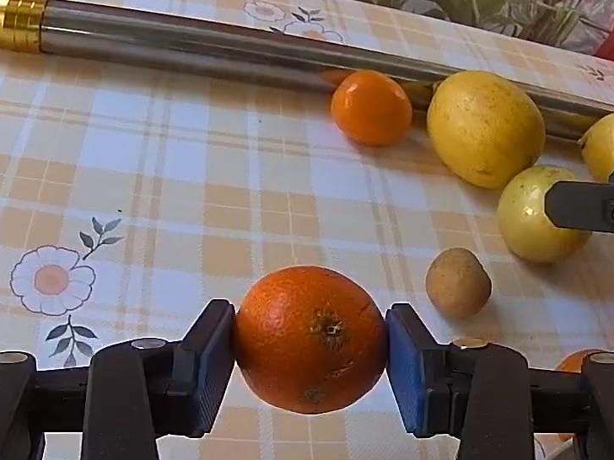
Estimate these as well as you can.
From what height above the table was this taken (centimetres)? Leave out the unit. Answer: 18.9
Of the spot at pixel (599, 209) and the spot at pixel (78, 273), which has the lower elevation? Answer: spot at pixel (78, 273)
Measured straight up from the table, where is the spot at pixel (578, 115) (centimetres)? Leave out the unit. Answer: 2.5
